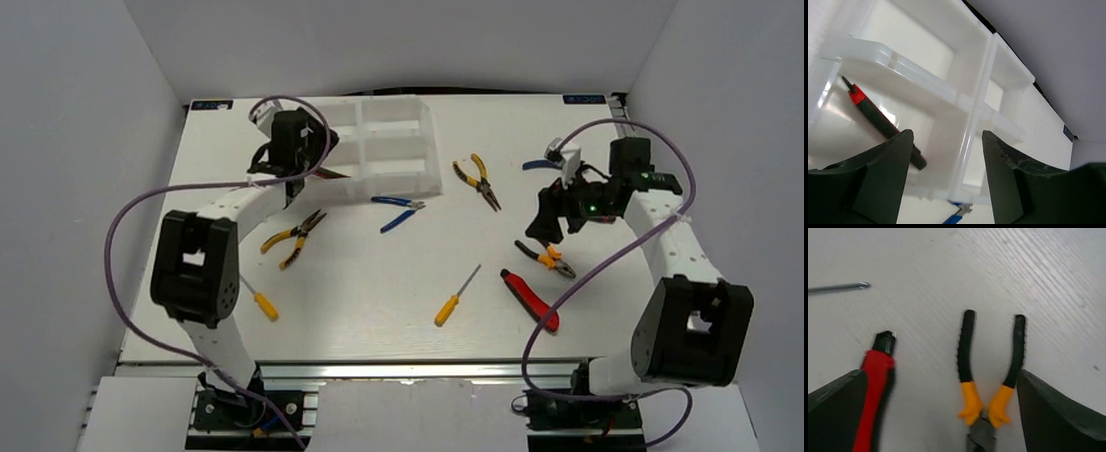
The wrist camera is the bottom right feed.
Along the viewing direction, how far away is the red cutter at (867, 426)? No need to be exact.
0.27 metres
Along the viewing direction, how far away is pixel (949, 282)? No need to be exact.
0.27 metres
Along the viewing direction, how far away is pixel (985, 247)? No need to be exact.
0.27 metres
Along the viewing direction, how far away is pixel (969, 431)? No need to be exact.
0.27 metres
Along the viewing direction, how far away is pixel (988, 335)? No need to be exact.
0.27 metres
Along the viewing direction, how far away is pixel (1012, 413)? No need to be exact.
0.27 metres
